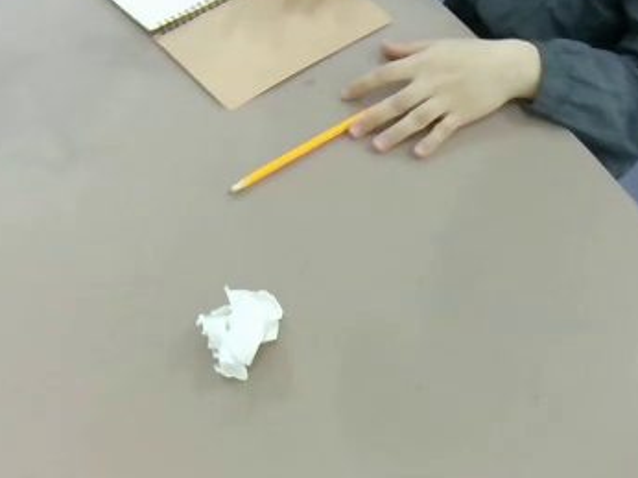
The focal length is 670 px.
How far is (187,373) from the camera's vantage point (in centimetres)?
47.5

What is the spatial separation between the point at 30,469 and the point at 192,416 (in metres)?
0.13

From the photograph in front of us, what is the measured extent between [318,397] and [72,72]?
0.41 m

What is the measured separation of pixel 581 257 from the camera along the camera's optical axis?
53.3 cm

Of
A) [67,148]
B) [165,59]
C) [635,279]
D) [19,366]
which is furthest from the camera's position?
[165,59]

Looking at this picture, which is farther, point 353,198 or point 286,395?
point 353,198

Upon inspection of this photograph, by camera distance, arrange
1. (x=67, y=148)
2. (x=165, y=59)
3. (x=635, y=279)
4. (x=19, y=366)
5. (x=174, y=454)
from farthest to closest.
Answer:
(x=165, y=59) > (x=67, y=148) > (x=635, y=279) > (x=19, y=366) > (x=174, y=454)

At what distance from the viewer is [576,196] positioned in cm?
56.6

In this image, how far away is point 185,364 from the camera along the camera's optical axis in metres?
0.48

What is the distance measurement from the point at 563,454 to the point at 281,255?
0.26 meters

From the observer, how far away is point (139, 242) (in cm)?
53.3

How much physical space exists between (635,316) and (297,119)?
1.118ft

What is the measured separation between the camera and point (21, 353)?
481mm

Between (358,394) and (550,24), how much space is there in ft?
1.48

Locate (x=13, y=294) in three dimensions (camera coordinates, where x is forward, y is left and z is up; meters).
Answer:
(0.507, 0.250, -0.039)

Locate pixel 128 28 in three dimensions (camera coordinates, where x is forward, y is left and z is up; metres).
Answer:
(0.670, 0.204, 0.224)

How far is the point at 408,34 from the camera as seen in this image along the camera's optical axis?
669mm

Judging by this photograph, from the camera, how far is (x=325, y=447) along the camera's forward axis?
0.45 meters

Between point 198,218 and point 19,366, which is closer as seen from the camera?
point 19,366

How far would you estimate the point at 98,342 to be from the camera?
1.600 feet

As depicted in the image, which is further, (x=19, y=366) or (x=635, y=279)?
(x=635, y=279)

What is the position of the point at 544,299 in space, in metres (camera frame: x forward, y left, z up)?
(0.511, -0.180, -0.047)

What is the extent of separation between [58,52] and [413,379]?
489mm
